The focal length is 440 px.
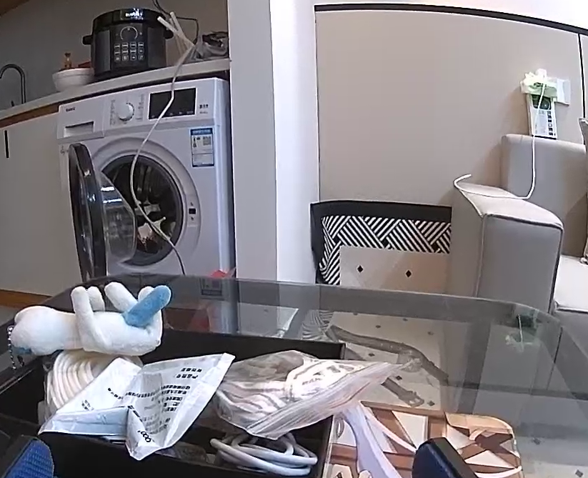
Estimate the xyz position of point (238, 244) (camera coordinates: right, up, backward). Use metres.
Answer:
(-0.159, -0.016, -1.268)

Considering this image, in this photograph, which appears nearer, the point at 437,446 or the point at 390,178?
the point at 437,446

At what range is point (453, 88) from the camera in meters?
1.493

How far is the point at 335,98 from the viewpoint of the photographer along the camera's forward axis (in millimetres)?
1629

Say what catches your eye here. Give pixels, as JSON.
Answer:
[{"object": "glass table", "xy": [534, 369]}, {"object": "clear bag", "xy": [299, 391]}]

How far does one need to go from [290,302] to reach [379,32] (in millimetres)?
1338

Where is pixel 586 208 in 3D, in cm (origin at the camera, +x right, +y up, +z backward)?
(102.2, 15.6, -128.0)

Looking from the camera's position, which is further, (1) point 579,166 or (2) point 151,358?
(1) point 579,166

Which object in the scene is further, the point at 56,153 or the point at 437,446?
the point at 56,153

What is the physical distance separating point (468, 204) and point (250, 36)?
0.725 metres

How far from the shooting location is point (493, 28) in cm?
140.2

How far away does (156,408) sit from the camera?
168mm

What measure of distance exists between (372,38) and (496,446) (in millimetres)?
1583

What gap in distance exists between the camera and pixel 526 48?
1.376 meters

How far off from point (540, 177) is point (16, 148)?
1.964 meters

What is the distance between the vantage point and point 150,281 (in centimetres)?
62.7

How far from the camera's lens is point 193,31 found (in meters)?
1.468

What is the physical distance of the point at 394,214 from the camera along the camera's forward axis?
1.634m
